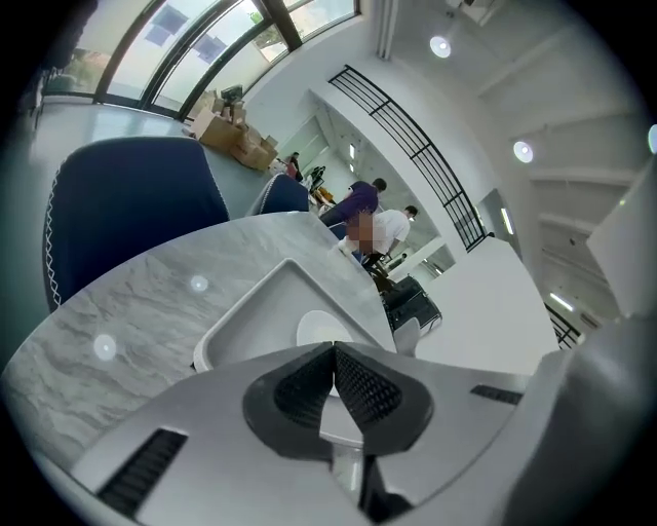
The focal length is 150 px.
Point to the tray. 241,318
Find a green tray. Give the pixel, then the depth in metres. not in view
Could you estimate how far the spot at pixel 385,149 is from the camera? 3.12 m
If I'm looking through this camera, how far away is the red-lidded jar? no red-lidded jar in this image
